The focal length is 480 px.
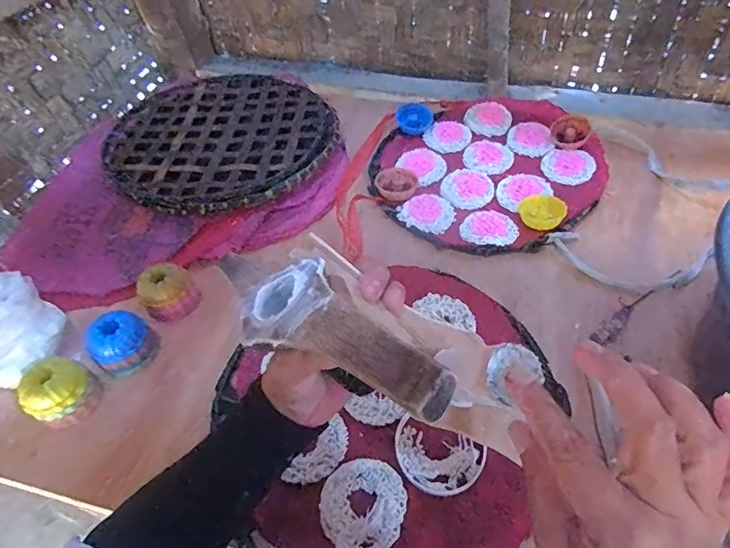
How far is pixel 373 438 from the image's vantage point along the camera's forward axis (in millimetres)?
485

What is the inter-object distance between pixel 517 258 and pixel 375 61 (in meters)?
0.648

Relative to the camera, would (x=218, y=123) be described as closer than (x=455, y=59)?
Yes

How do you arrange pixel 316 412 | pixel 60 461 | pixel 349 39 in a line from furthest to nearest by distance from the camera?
pixel 349 39 → pixel 60 461 → pixel 316 412

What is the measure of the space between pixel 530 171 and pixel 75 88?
0.854 metres

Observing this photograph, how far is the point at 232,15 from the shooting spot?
1068 mm

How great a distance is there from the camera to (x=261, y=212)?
0.680m

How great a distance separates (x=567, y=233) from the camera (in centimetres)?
62.0

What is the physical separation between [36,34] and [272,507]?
2.981 feet

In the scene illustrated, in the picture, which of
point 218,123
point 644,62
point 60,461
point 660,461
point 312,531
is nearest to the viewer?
point 660,461

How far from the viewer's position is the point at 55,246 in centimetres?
69.5

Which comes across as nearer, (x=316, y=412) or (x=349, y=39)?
(x=316, y=412)

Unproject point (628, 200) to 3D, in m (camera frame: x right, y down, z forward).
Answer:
(0.389, -0.108, 0.675)

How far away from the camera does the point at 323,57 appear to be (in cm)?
107.5

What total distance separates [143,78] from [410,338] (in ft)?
3.352

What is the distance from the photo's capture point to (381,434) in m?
0.486

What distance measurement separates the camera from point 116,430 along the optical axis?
53.0cm

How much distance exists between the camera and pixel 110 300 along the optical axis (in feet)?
2.089

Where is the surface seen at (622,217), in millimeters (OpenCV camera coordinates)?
(367, -80, 654)

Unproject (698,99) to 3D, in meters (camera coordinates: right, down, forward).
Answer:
(0.654, -0.340, 0.885)

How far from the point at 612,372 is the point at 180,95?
0.865 meters

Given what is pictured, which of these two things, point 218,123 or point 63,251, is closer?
point 63,251

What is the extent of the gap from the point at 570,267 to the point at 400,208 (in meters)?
0.242
